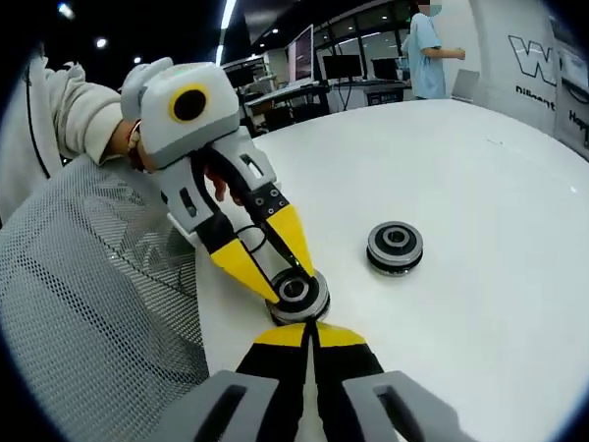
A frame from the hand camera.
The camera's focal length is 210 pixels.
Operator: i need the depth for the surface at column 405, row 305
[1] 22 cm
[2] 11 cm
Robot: [2] 11 cm
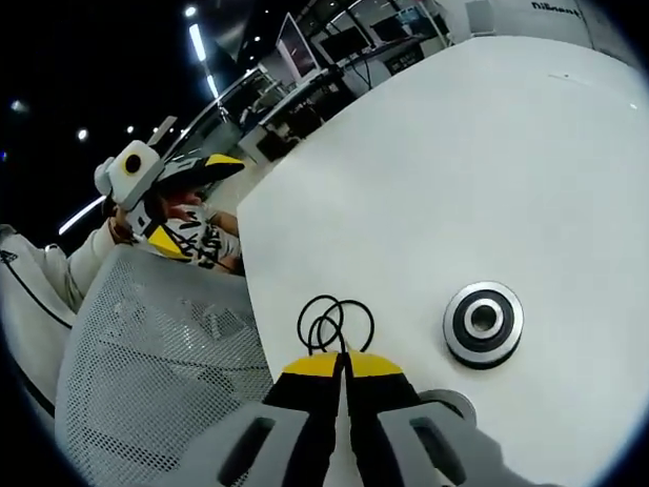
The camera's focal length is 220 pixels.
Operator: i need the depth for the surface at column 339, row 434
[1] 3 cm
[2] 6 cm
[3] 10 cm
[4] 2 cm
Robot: [3] 10 cm
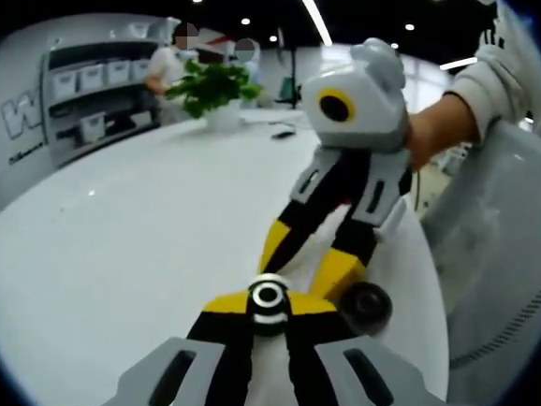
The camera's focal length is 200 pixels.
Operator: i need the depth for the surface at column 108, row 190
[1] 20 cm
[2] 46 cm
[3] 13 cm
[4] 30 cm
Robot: [4] 30 cm
